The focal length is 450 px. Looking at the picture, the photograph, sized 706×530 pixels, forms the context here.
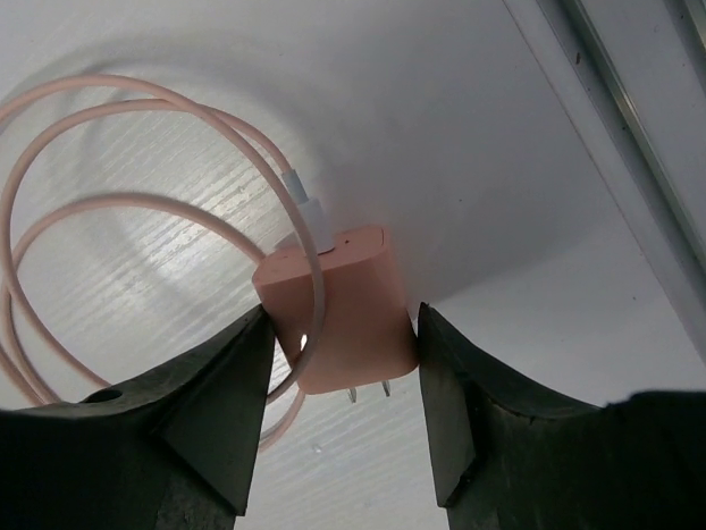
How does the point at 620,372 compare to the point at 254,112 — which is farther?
the point at 620,372

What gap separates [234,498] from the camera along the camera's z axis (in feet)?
0.255

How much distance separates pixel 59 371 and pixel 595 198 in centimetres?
19.8

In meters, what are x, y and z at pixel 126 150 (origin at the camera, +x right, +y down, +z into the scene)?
(-0.067, -0.034, 0.132)

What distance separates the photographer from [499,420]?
0.041 meters

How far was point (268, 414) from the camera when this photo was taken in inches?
4.06

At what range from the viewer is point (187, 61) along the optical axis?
0.121m

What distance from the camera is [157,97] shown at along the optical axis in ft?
0.411

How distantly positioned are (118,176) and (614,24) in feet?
0.492

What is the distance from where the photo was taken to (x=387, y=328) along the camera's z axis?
0.123m

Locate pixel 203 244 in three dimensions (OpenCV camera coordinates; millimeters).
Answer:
(-48, -7, 144)

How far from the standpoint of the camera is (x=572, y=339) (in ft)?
0.505

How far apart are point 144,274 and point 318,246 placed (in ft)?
0.213

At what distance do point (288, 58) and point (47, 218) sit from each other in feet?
0.306

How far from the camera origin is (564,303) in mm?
148

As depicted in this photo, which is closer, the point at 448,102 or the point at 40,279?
the point at 448,102

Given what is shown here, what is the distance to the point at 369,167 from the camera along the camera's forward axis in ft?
0.432

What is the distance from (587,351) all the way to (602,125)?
0.077 meters

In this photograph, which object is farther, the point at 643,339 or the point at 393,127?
the point at 643,339

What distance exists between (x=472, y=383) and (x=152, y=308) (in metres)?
0.118

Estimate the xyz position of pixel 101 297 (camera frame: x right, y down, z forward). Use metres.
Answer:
(-0.087, 0.011, 0.154)
